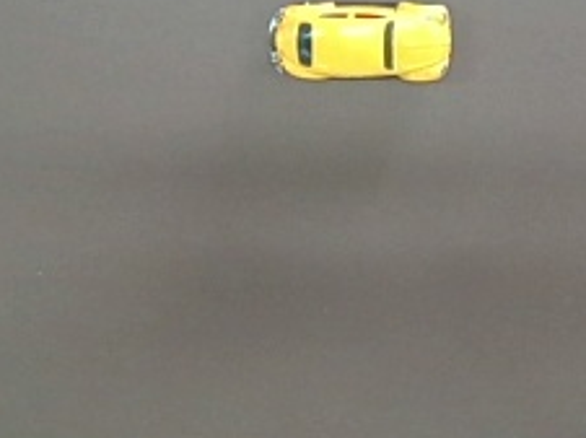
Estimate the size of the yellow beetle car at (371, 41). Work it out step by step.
Physical span: about 10.8 cm
Edge pixels: (270, 41), (449, 41)
Span in pixels = 449 - 270 = 179 px
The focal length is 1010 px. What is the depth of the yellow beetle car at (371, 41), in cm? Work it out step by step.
Depth = focal length * physical span / span in pixels = 1010 * 10.8 / 179 = 60.9 cm
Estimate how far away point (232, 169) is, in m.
0.646
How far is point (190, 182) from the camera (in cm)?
64.8
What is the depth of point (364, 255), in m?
0.653
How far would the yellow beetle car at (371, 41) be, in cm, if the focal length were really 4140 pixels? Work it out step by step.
Depth = focal length * physical span / span in pixels = 4140 * 10.8 / 179 = 249.8 cm
